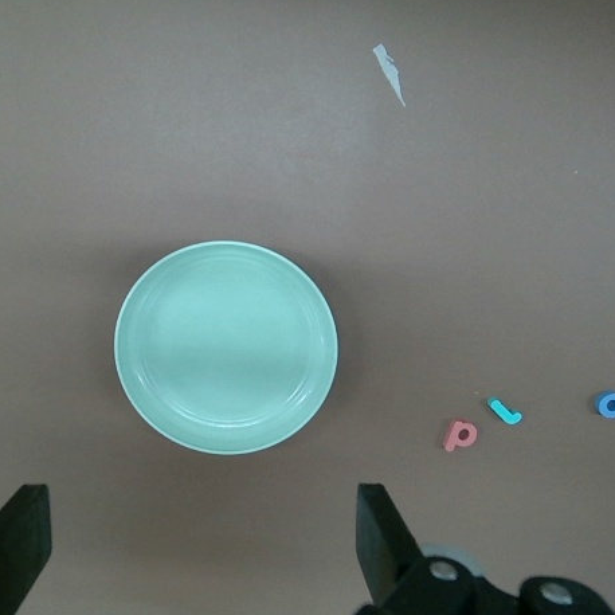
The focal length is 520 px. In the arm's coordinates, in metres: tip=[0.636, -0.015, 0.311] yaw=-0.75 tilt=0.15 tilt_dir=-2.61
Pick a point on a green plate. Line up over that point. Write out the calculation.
Green plate: at (227, 347)
Going straight down, the gripper lands at: (240, 286)
Gap right in the picture ≈ -0.013 m
Gap up in the picture ≈ -0.058 m
Picture right, in the arm's axes = (cos(yaw), sin(yaw)) = (cos(-0.75), sin(-0.75)) = (0.732, -0.682)
Picture up, in the arm's axes = (-sin(yaw), cos(yaw)) = (0.682, 0.732)
Move = gap right × picture right + gap up × picture up = -0.013 × (0.732, -0.682) + (-0.058) × (0.682, 0.732) = (-0.049, -0.034) m
Target = tip + move = (0.636, -0.015) + (-0.049, -0.034) = (0.587, -0.049) m
Length of the move = √((-0.049)² + (-0.034)²) = 0.060 m
Lined up before the move (within 0.02 m)? 0.060 ≥ 0.02, so no
